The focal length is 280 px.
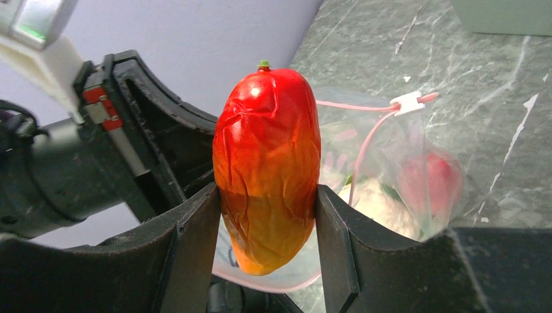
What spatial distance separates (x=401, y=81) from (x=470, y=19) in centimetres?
12.8

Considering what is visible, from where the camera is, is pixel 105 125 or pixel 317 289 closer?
pixel 105 125

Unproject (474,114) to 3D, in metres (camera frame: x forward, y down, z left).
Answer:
(0.400, -0.058, -0.277)

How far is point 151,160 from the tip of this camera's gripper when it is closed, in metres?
0.071

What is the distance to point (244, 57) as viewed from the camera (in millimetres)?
671

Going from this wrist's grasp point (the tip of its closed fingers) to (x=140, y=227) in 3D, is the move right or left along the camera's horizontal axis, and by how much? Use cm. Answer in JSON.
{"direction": "left", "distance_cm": 3.8}

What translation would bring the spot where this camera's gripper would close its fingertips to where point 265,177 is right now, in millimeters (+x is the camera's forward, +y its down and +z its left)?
(-28, -9, 1)

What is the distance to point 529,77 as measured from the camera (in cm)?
37.2

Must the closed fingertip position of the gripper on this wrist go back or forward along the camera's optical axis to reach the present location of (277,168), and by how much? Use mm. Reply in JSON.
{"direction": "back", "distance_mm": 29}

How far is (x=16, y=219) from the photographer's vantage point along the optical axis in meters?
0.153

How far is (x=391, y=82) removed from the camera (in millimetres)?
510

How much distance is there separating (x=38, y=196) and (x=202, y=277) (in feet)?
0.372

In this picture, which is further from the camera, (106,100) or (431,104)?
(431,104)

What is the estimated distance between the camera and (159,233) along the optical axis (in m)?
0.081

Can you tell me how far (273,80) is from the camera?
0.119 metres

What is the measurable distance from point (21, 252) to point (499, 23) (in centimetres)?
52.7

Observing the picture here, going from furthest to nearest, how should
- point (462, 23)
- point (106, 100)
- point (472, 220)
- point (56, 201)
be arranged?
point (462, 23)
point (472, 220)
point (56, 201)
point (106, 100)

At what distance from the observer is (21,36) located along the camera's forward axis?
0.110m

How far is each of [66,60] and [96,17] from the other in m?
0.451

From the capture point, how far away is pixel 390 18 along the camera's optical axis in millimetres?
564

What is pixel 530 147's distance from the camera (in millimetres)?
346

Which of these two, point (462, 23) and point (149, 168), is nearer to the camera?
point (149, 168)

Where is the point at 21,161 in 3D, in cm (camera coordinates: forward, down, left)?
(14.9, 0.3, 13.9)

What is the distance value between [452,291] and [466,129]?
439 millimetres

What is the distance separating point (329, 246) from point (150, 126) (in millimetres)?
117

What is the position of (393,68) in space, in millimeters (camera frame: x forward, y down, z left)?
(519, -160, -207)

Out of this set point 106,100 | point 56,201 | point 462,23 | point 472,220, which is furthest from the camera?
point 462,23
